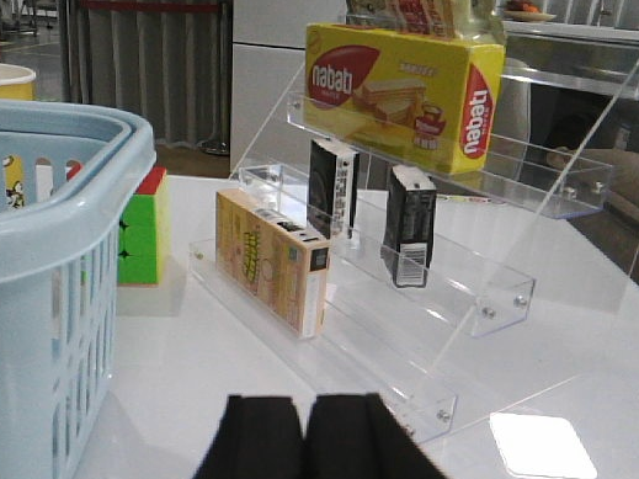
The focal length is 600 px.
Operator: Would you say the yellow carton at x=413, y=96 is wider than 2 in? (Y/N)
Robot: Y
